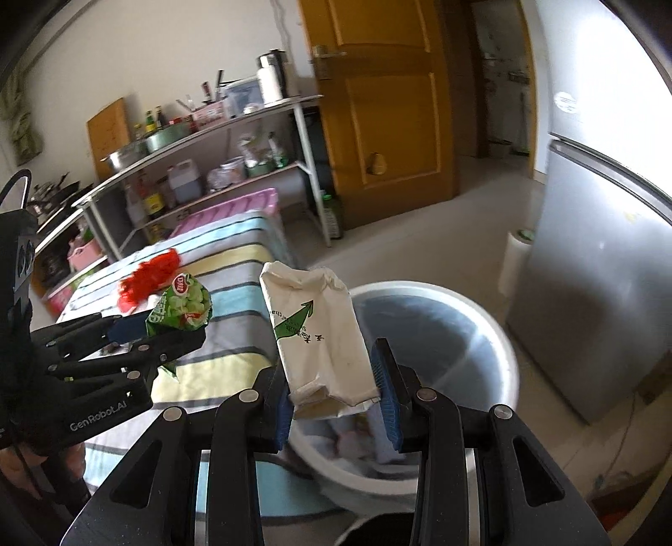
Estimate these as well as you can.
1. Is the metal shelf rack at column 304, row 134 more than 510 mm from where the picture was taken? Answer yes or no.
yes
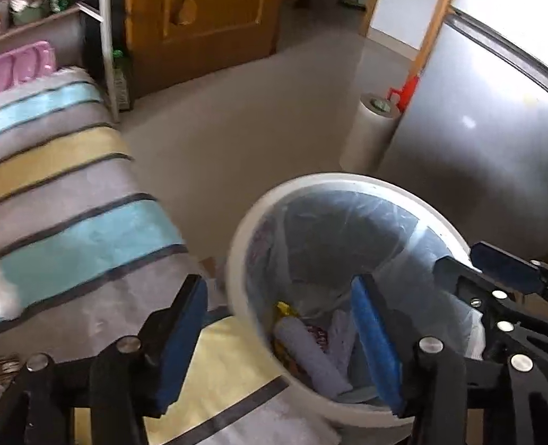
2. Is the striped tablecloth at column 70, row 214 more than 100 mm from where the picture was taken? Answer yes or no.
yes
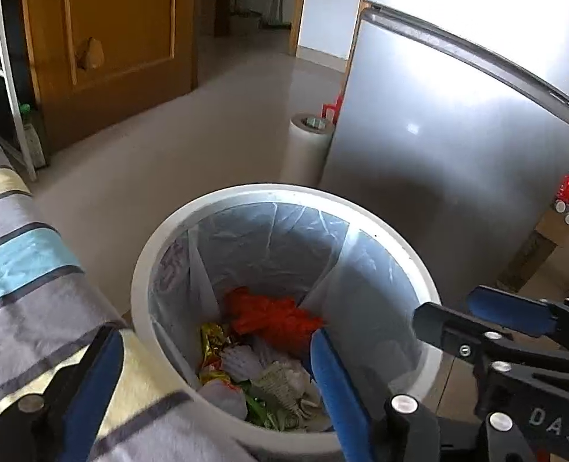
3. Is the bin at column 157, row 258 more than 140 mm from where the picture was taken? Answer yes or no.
yes
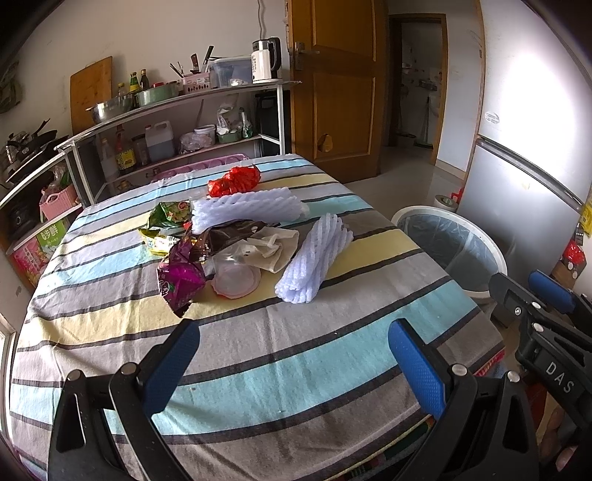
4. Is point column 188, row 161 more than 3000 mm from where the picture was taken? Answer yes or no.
no
